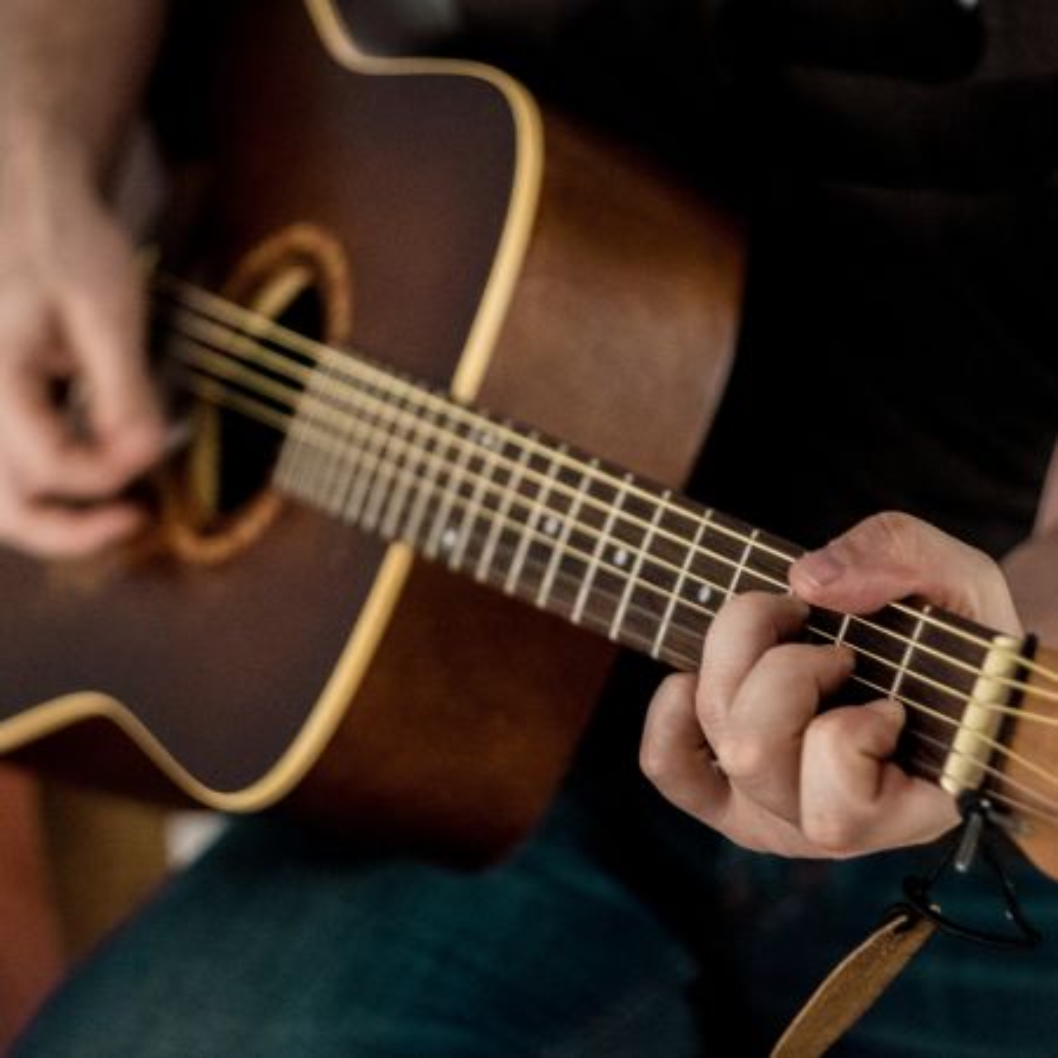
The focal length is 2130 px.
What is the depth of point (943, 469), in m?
0.636
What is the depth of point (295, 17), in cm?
79.1
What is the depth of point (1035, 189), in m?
0.617
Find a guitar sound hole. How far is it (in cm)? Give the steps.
Position in the image: (257, 391)
Edges: (198, 560), (316, 229)
Apparent span = sqrt((316 - 198)^2 + (560 - 229)^2) = 351 px
Real span: about 12.5 cm
Depth = focal length * real span / apparent span = 2130 * 12.5 / 351 = 75.9 cm
